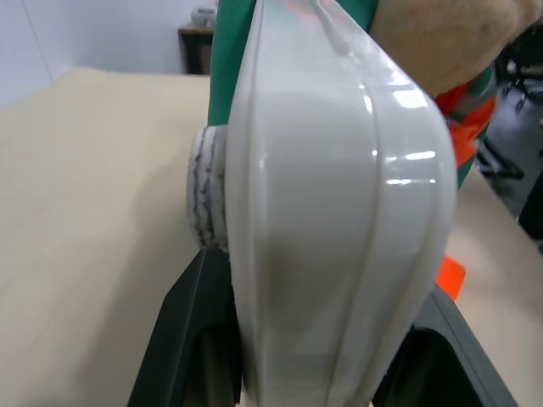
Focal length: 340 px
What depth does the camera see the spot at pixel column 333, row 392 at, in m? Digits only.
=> 0.062
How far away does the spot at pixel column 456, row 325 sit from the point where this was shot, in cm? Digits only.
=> 6.3
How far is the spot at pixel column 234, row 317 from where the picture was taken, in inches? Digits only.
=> 2.5
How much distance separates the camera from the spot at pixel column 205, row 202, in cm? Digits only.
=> 6.3
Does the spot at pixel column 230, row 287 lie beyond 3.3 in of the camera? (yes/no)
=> No
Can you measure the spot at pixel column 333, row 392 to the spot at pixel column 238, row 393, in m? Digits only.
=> 0.020
